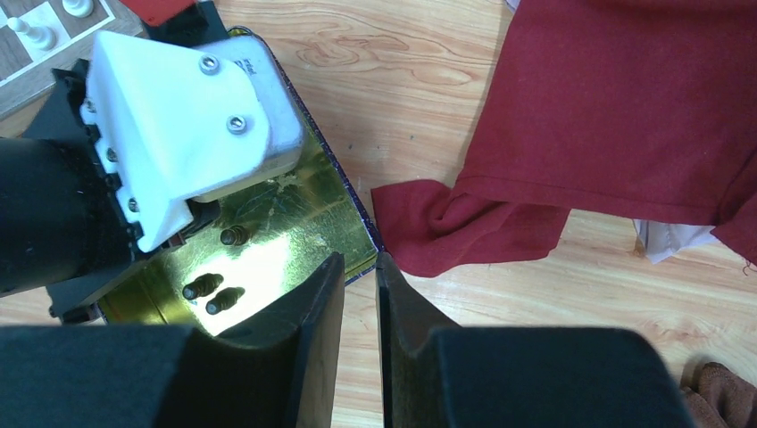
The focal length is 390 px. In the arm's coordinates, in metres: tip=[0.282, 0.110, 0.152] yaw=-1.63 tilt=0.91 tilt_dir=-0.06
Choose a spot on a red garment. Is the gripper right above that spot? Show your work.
Red garment: at (616, 134)
Spot straight below the gripper: (368, 246)
Offset right in the picture ≈ 0.141 m
Offset up in the picture ≈ 0.066 m
Picture right, in the arm's axes = (cos(yaw), sin(yaw)) = (cos(-1.63), sin(-1.63)) = (-0.059, -0.998)
Picture up, in the arm's axes = (-sin(yaw), cos(yaw)) = (0.998, -0.059)
Move = offset right × picture right + offset up × picture up = 0.141 × (-0.059, -0.998) + 0.066 × (0.998, -0.059) = (0.058, -0.145) m
New position = tip + move = (0.282, 0.110) + (0.058, -0.145) = (0.340, -0.035) m
Distance to move = √(0.058² + (-0.145)²) = 0.156 m
Lined up (within 0.02 m)? 0.156 ≥ 0.02, so no
